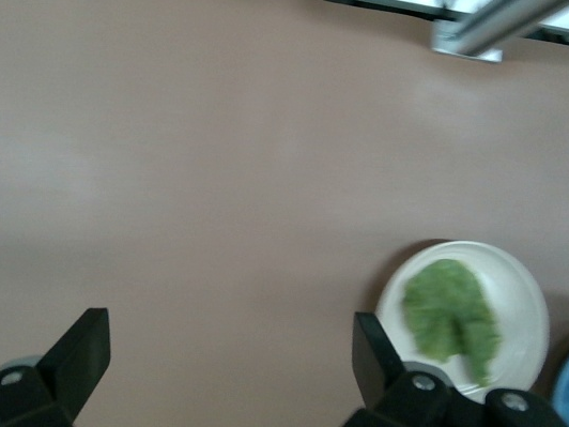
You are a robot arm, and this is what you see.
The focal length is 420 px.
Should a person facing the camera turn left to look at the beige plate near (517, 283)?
yes
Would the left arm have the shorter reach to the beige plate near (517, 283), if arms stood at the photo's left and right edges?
no
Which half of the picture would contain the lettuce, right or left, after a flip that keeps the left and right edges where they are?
right
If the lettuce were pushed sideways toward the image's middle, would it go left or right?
left
